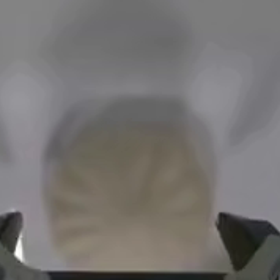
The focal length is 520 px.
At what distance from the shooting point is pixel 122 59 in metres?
0.26

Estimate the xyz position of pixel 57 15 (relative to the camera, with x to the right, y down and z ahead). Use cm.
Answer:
(-3.9, -5.9, 23.7)

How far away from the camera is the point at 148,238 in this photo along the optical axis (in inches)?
11.08

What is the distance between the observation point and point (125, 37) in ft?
0.83

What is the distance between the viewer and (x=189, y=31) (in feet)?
0.85

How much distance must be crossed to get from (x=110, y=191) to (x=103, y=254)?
36mm

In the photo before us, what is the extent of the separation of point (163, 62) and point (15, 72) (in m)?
0.07

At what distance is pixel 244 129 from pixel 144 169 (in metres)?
0.06

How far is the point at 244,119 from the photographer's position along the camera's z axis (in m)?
0.28

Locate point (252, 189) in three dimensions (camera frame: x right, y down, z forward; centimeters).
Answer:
(5.8, 2.6, 28.0)

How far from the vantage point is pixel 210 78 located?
0.879ft

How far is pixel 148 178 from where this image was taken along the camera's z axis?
0.27 m

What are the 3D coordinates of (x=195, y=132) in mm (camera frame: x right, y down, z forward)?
(28, -4, 271)

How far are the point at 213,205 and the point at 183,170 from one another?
26 mm

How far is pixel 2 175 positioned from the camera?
0.25 metres

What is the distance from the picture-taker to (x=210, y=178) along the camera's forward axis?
0.901 feet

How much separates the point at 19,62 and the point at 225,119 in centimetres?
11.0

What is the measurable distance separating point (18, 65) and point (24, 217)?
0.08m
